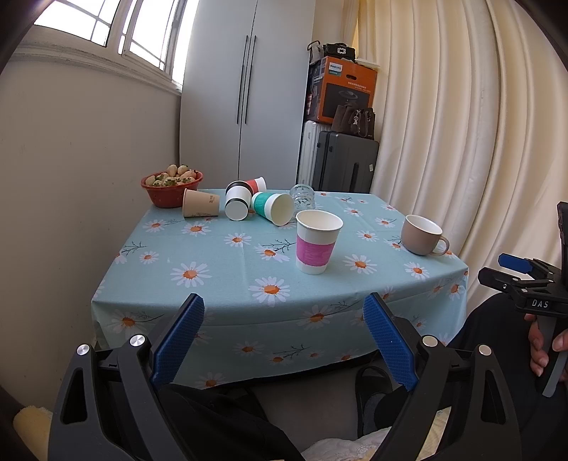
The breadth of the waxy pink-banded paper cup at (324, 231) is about 2 inches.
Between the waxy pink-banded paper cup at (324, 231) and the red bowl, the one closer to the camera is the waxy pink-banded paper cup.
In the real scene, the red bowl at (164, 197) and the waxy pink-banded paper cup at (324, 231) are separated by 16 inches, point to point.
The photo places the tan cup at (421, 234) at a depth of 16 inches.
